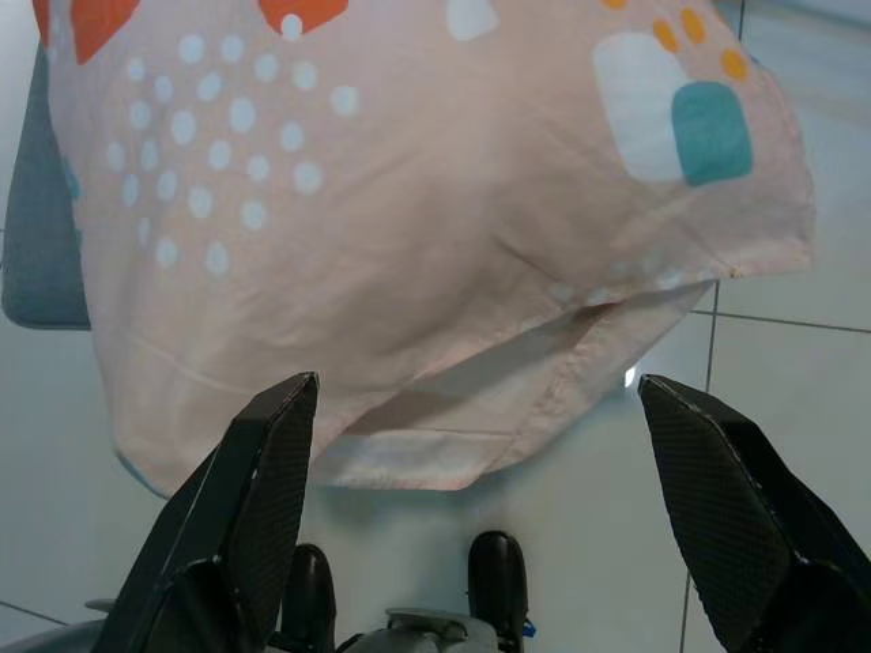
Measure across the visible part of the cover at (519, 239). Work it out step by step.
Real size ≈ 41.1 cm
Edges: (81, 248), (813, 234)
Size in pixels = √((813 - 81)² + (248 - 234)²) = 732 px
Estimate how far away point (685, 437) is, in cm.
9.8
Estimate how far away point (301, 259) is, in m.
0.26
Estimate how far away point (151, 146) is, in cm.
28.3
